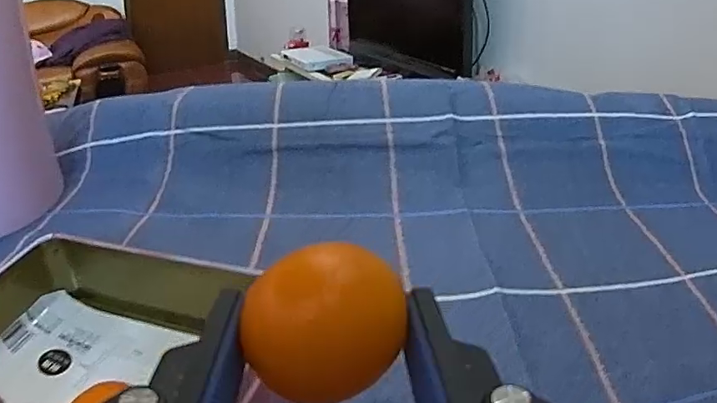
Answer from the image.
> Which direction, right or left, gets the orange at pixel 327,313 over to the blue checked cloth at pixel 582,238?
Right.
> Relative to where the orange at pixel 327,313 is, is the blue checked cloth at pixel 582,238 closer to the lens or farther from it?
Farther.
> Does the orange at pixel 327,313 span more than 20mm in width? Return a boolean.
True
